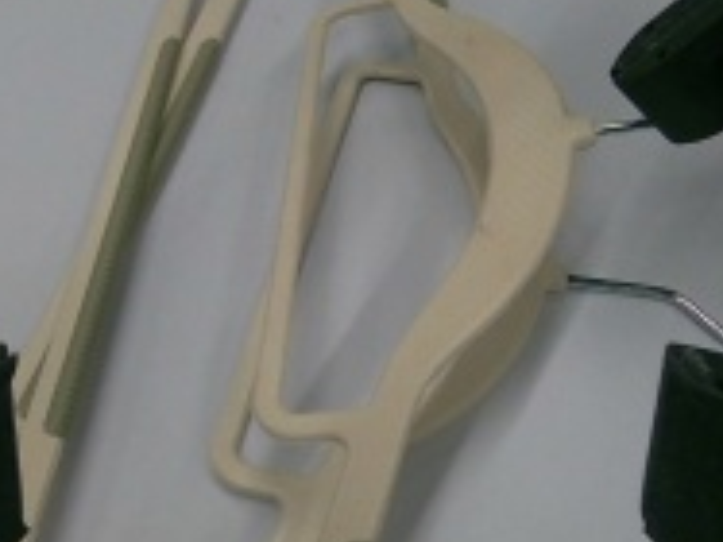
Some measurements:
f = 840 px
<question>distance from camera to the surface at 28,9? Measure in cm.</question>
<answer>31</answer>
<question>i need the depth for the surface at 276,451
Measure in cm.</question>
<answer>20</answer>
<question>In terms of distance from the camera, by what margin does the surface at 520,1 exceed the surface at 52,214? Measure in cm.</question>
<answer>6</answer>
